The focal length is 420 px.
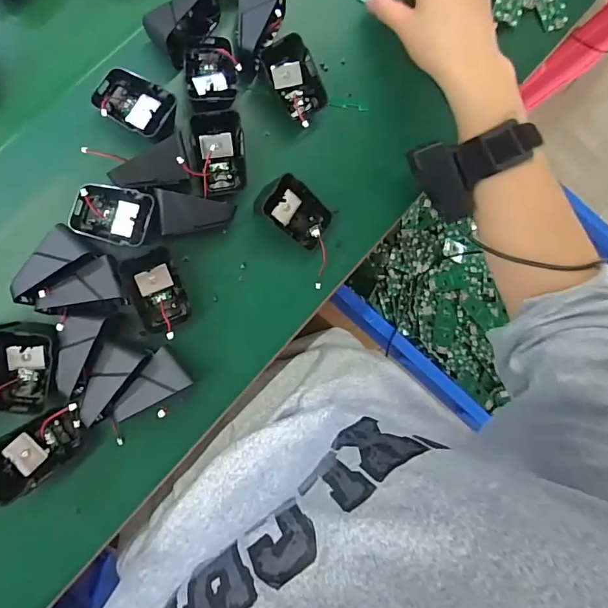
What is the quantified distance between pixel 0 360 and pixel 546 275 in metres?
0.436

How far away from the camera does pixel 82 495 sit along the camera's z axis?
0.357m

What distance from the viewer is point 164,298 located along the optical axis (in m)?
0.348

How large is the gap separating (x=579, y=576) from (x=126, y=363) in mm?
276

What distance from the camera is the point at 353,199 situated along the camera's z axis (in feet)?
1.330

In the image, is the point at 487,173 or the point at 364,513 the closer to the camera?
the point at 364,513

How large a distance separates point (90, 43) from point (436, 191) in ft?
1.121

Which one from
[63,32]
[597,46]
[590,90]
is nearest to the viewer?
[63,32]

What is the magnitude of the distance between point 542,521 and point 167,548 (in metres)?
0.294

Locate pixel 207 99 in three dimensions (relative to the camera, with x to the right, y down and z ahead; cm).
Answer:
(-8.2, -17.4, 32.5)

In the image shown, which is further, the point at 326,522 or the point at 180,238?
the point at 180,238

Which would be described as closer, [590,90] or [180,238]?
[180,238]

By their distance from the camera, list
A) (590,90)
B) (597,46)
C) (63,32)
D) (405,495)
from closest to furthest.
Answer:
(405,495)
(63,32)
(597,46)
(590,90)

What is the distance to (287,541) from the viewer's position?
0.273 m

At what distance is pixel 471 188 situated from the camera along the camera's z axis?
369 millimetres

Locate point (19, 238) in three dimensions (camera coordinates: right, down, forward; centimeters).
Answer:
(-25.3, -5.9, 34.0)

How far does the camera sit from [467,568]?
22.2 centimetres

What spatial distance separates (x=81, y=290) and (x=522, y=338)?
0.341m

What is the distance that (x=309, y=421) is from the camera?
0.397 meters

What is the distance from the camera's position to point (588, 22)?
97.7 cm

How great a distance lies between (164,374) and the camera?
0.333 metres

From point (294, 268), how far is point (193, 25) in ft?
0.786

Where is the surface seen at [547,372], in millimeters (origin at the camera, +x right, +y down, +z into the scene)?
(159, 41, 321)
